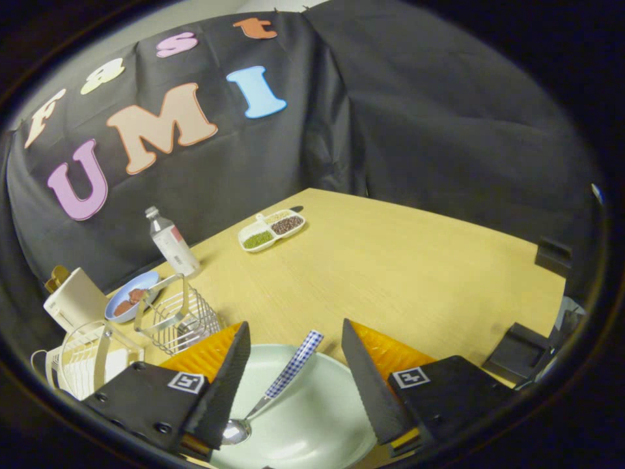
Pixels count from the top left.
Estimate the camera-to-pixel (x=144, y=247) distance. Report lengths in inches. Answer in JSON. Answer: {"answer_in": 25.9}
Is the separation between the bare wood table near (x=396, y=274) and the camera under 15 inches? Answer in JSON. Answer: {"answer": true}
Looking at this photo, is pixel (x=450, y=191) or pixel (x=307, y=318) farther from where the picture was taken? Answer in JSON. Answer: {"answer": "pixel (x=450, y=191)"}
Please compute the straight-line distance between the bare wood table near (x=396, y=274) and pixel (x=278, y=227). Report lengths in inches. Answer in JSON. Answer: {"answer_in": 12.6}
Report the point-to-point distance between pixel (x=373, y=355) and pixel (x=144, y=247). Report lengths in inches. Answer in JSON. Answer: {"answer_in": 35.3}
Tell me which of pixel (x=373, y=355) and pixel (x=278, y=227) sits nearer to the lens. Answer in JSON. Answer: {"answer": "pixel (x=373, y=355)"}
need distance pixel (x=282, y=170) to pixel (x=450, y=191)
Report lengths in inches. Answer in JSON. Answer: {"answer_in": 26.5}
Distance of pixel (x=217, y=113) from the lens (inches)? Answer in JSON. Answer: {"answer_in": 25.0}
